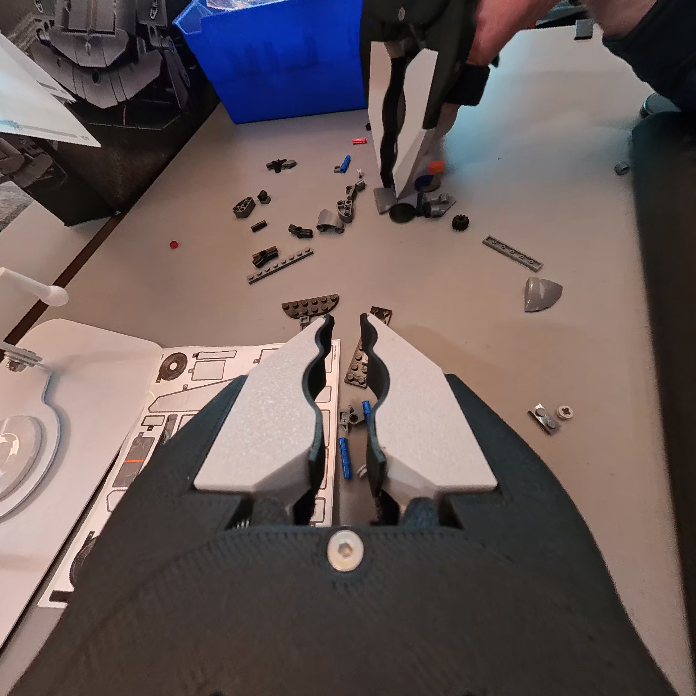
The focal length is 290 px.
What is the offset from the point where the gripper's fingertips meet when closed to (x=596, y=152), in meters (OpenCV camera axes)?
(0.225, -0.162, 0.113)

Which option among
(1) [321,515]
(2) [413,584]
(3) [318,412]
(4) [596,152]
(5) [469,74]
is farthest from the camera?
(4) [596,152]

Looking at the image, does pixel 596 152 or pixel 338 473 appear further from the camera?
pixel 596 152

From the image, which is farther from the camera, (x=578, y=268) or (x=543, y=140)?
(x=543, y=140)

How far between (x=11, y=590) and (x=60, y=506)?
0.149 ft

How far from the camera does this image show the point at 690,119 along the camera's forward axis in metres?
0.234

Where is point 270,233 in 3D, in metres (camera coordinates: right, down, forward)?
(-0.076, -0.113, 0.288)

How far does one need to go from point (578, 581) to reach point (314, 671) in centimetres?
4.4

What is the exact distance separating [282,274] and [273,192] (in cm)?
12.1

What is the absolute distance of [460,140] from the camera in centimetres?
30.6

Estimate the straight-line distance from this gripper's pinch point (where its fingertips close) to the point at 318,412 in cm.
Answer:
7.9

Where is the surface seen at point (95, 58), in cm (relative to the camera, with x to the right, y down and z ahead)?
(-25.4, -29.2, 29.4)

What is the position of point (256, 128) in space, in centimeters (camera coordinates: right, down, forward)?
(-12.2, -29.0, 38.6)

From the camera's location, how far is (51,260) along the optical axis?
32.8cm

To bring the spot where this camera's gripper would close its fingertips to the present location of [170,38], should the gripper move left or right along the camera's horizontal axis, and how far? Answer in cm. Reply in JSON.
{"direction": "left", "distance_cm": 21.5}

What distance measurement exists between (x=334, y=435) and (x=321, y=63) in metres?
0.397

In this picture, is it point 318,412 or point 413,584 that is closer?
point 413,584

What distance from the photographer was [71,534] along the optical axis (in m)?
0.189

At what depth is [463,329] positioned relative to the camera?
209 mm

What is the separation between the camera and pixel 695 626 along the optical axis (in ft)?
0.410

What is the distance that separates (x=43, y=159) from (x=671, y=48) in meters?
0.525

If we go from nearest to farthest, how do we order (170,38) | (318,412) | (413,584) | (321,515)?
(413,584) < (318,412) < (321,515) < (170,38)

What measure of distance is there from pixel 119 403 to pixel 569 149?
0.446 m

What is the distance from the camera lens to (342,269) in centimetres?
25.3

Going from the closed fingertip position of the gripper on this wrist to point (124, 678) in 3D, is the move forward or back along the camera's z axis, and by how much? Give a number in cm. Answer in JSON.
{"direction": "back", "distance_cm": 11.4}

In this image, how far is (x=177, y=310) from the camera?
262 mm

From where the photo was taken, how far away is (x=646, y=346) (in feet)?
0.600
